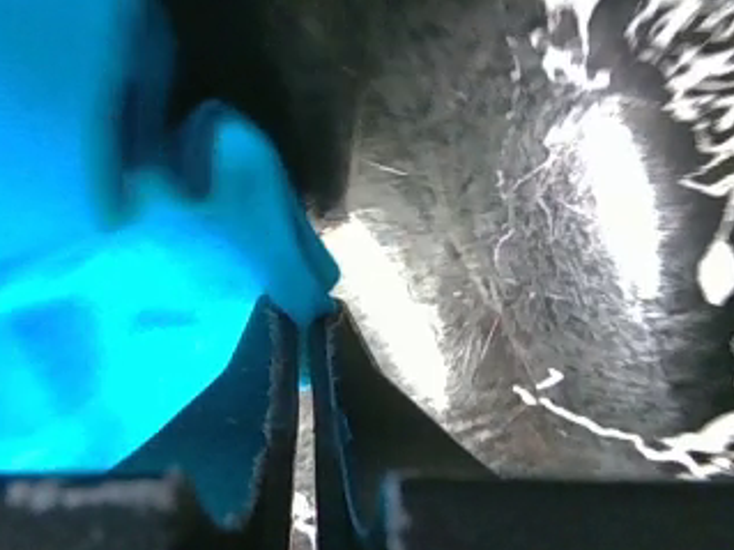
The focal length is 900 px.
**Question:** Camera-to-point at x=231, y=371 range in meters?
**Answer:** 0.11 metres

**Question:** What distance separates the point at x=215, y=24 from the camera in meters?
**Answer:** 0.12 metres

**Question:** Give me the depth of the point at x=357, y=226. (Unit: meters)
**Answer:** 0.15 metres

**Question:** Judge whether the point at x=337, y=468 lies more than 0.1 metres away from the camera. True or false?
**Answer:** false

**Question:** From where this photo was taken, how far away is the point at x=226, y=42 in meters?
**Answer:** 0.12 metres

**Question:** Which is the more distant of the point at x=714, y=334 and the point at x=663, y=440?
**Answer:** the point at x=663, y=440

